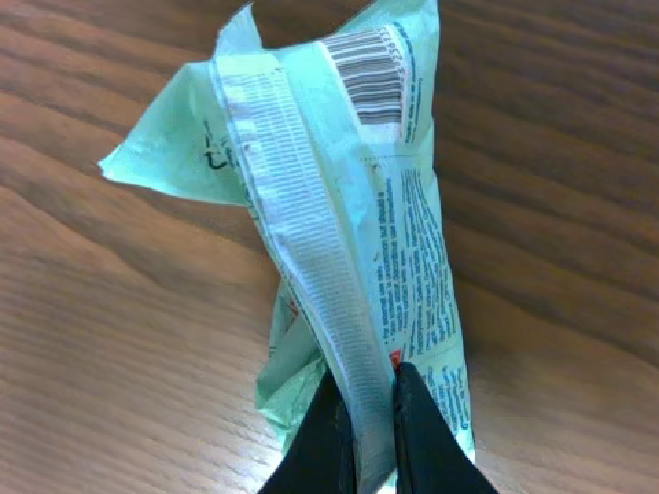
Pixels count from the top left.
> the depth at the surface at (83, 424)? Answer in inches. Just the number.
5.3
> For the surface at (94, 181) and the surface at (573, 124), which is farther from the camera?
surface at (94, 181)
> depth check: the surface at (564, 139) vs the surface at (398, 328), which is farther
surface at (564, 139)
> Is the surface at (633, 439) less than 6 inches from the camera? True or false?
true
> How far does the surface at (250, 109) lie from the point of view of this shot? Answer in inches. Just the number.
3.1
